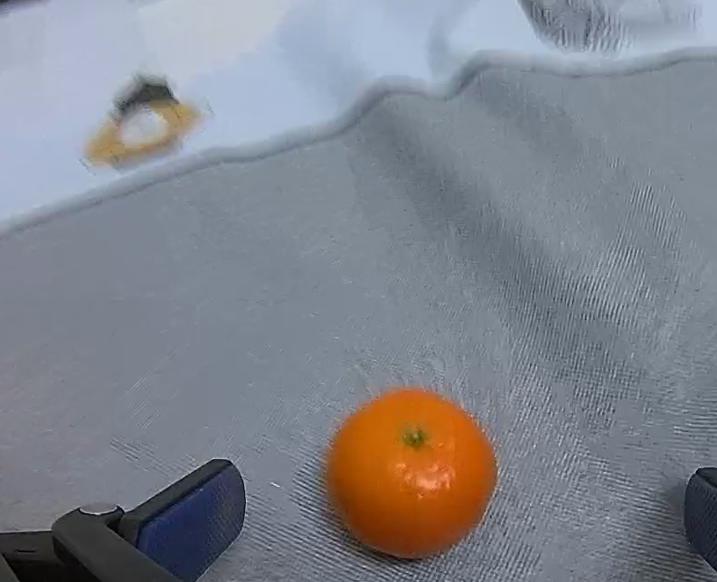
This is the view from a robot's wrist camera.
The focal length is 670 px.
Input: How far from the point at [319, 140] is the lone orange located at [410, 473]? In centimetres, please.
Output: 17.3 cm.
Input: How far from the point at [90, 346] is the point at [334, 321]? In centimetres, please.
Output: 8.4 cm.
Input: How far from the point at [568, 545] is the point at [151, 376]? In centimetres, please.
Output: 12.9 cm.
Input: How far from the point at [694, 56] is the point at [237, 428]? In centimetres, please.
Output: 28.9 cm.
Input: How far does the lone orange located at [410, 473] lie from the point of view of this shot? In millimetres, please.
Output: 139 mm.
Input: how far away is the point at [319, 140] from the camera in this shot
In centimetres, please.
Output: 27.8 cm.
